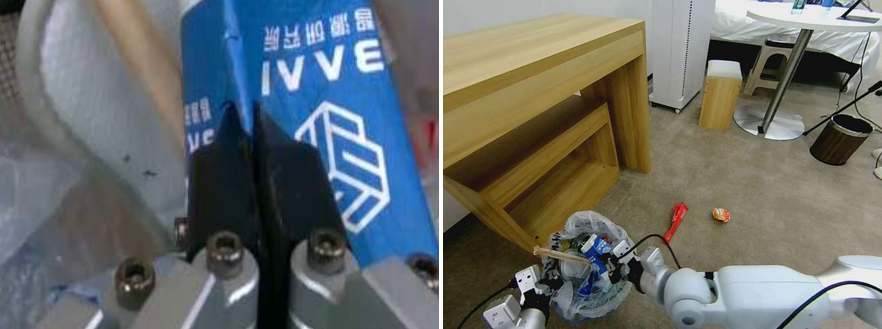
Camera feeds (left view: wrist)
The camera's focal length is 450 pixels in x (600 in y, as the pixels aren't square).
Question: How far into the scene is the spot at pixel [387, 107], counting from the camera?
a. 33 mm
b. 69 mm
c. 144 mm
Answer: c

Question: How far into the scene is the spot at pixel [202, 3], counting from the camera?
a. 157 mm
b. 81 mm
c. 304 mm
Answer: a

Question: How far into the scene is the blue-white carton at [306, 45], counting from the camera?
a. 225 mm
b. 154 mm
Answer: b

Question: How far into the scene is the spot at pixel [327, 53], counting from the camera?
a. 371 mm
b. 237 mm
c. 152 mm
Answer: c

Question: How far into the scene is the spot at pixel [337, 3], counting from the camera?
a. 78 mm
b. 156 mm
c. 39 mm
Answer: b

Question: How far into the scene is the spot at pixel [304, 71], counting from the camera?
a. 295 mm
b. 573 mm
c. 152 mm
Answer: c

